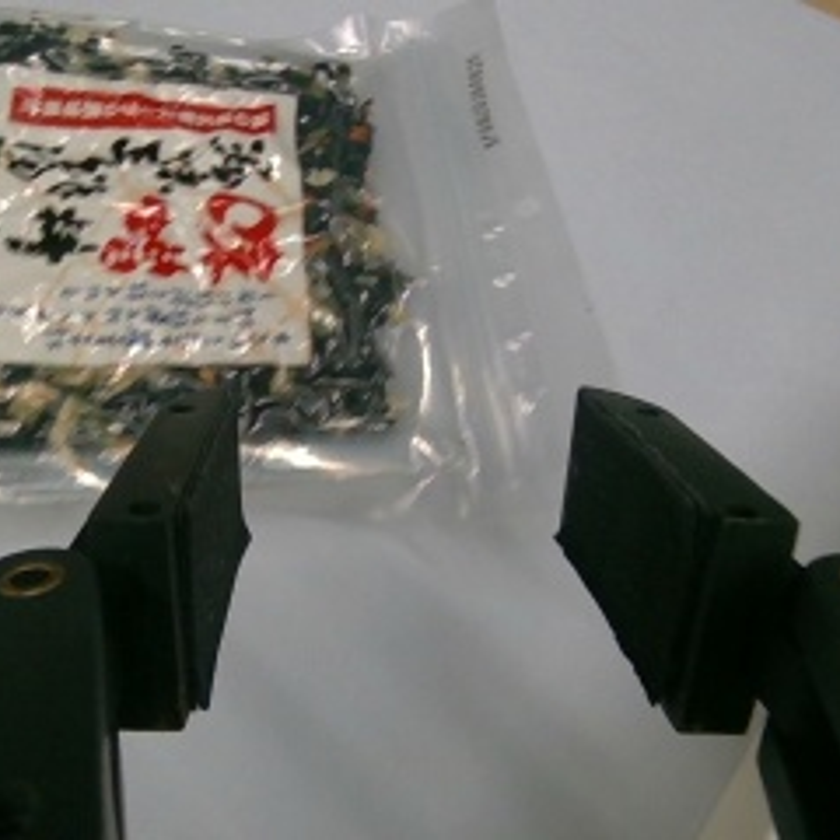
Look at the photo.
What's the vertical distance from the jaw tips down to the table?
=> The drop is 8.2 cm.
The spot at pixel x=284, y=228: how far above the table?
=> It's 1.8 cm up.
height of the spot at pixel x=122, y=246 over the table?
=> Its height is 2.4 cm.
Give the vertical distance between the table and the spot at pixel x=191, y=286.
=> It's 1.9 cm up.
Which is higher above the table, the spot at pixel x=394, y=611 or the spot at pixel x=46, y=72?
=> It's the spot at pixel x=46, y=72.
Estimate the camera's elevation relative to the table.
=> It's 18.4 cm up.
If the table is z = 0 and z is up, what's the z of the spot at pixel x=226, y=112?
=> Its height is 2.2 cm.
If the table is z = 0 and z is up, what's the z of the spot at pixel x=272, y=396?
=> Its height is 1.7 cm.
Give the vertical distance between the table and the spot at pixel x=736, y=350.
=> It's 0.0 cm up.
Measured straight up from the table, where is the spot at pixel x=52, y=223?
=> It's 2.6 cm up.
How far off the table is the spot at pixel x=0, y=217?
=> Its height is 2.7 cm.
